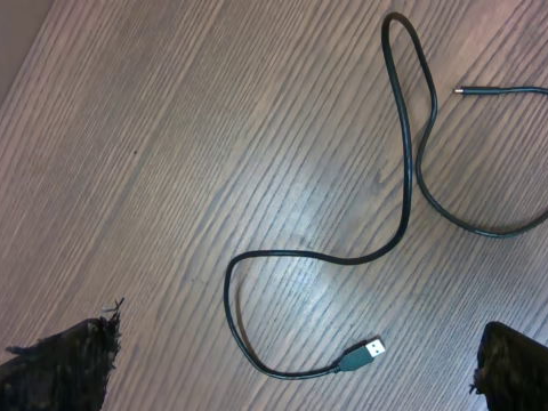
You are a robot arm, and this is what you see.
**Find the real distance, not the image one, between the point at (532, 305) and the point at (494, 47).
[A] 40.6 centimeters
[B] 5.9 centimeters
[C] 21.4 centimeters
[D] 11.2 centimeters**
C

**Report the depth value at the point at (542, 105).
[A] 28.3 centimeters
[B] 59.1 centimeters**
A

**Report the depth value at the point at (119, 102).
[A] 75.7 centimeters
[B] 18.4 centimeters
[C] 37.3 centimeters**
C

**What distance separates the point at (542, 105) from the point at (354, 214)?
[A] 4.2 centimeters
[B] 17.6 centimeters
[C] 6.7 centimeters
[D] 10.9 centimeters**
B

